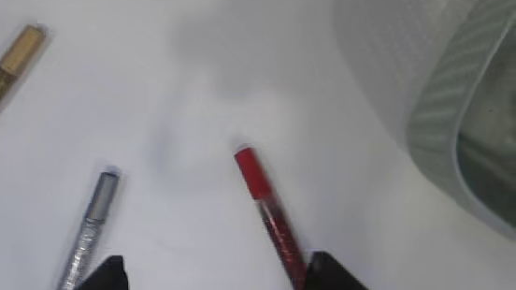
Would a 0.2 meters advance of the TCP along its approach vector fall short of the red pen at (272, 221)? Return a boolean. False
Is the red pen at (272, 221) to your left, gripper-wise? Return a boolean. False
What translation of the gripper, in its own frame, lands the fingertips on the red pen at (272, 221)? 0.040 meters to the right; 0.079 meters down; 0.155 meters forward
